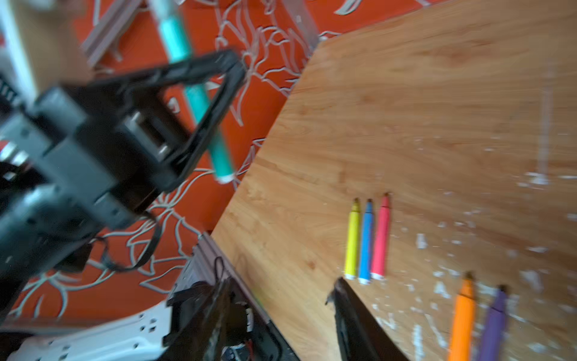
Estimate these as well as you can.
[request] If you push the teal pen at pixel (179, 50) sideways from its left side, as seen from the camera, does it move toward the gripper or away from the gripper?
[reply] Toward the gripper.
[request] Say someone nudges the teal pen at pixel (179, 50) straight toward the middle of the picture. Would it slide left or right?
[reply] Right.
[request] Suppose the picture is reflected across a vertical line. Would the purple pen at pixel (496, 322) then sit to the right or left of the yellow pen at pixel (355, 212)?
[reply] Left.
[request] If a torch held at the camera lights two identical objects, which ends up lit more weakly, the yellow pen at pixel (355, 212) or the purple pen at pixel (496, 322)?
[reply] The yellow pen.
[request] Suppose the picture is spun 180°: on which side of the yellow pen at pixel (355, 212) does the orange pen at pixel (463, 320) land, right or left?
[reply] Left.
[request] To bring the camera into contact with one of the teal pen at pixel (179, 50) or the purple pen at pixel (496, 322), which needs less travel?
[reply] The teal pen.
